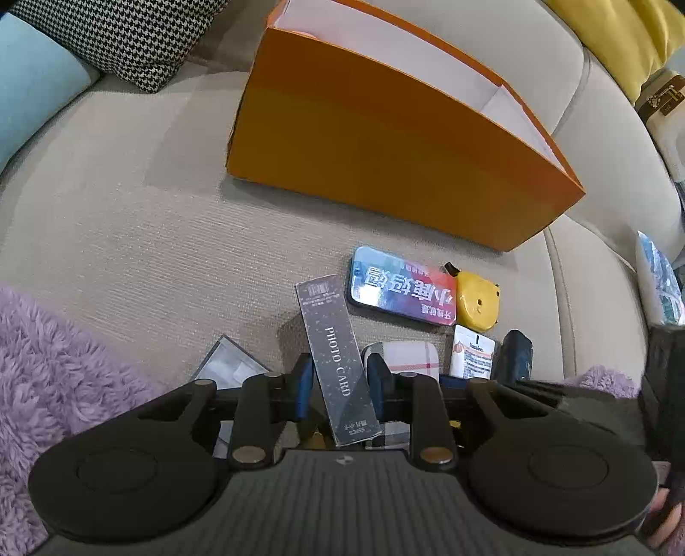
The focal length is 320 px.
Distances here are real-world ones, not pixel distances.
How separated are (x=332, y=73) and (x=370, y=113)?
32 mm

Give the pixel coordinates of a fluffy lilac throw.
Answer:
(46, 364)

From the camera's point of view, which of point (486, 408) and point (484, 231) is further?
point (484, 231)

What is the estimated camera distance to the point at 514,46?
0.920ft

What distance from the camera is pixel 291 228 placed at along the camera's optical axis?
0.656ft

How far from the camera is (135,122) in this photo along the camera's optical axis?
0.580 feet

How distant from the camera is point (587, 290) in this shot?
0.37m

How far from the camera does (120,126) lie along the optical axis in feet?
0.56

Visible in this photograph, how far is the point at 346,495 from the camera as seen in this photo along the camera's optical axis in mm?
49

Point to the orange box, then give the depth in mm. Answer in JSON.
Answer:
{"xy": [385, 158], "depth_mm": 180}

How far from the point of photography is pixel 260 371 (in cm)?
15.9

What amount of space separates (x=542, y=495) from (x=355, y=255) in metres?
0.17

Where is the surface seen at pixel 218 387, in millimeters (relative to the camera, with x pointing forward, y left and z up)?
(146, 62, -50)

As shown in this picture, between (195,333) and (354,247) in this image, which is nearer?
(195,333)

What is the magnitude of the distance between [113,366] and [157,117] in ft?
0.59

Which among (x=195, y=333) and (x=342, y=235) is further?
(x=342, y=235)

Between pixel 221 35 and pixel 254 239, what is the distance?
25.7cm

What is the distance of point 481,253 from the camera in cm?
27.6

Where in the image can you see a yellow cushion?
(620, 38)

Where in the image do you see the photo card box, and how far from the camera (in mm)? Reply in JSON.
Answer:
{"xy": [336, 364], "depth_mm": 127}

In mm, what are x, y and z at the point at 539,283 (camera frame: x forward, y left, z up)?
(307, -219, 3)

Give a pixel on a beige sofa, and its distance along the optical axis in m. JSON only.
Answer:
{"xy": [141, 239], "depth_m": 0.155}

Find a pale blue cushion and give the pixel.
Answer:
(30, 89)
